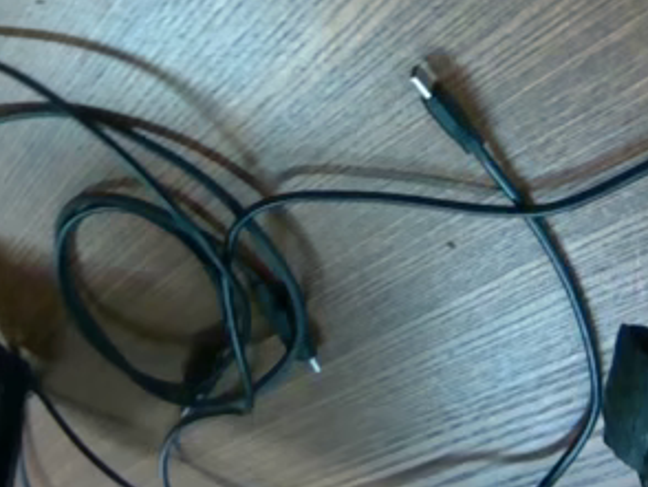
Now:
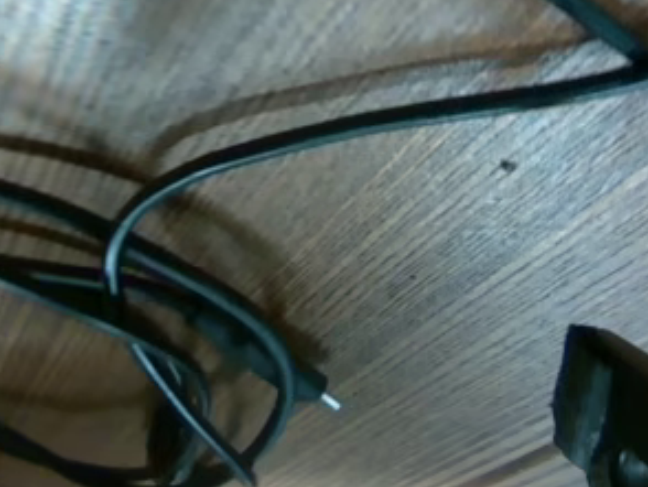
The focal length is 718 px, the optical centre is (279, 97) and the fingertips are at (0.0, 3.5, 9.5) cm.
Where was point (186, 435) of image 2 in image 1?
[215, 371]
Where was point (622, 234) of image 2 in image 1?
[502, 306]
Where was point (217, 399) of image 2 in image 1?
[247, 350]
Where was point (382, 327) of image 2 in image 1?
[360, 329]
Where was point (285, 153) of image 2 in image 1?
[343, 201]
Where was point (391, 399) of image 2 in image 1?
[350, 388]
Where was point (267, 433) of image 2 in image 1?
[271, 374]
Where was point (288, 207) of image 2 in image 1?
[333, 233]
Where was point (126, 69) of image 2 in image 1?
[282, 133]
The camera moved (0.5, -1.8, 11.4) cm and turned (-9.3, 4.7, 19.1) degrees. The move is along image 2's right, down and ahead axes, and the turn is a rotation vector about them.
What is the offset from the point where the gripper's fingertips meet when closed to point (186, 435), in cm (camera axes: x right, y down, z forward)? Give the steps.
Match in image 1: (215, 371)
Lens distortion: small
Corrected for the turn = (215, 371) rotated by (9.3, -4.7, -19.1) degrees = (232, 262)
Shift in y = 262 - 435 = -173 px
Pixels from centre = 262 - 97 = 165 px
Depth = (focal length · move down - pixels from centre · move ahead) / shift = (718 · (-1.8) - 165 · 11.4) / (-173) = (-1292.4 - 1881) / (-173) = -3173.4 / (-173) = 18.3 cm
Right of the camera = (x - centre x) · depth / focal length = (186 - 279) · 18.3 / 718 = -2.4 cm
Down from the camera = (y - centre y) · depth / focal length = (435 - 97) · 18.3 / 718 = 8.6 cm
From the fingertips = (right, down, depth) - fingertips = (-2.4, 8.6, 18.3) - (0.0, 3.5, 9.5) = (-2.4, 5.1, 8.8) cm
Between the fingers? no
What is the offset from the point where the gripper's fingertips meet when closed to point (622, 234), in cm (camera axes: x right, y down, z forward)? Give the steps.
Match in image 1: (502, 306)
Lens distortion: small
Corrected for the turn = (502, 306) rotated by (9.3, -4.7, -19.1) degrees = (469, 113)
Shift in x = 469 - 622 = -153 px
Pixels from centre = 469 - 279 = 190 px
Depth = (focal length · move right - pixels from centre · move ahead) / shift = (718 · 0.5 - 190 · 11.4) / (-153) = (359 - 2166) / (-153) = -1807 / (-153) = 11.8 cm
Right of the camera = (x - centre x) · depth / focal length = (622 - 279) · 11.8 / 718 = 5.6 cm
Down from the camera = (y - centre y) · depth / focal length = (234 - 97) · 11.8 / 718 = 2.3 cm
From the fingertips = (right, down, depth) - fingertips = (5.6, 2.3, 11.8) - (0.0, 3.5, 9.5) = (5.6, -1.2, 2.3) cm
Between the fingers? no
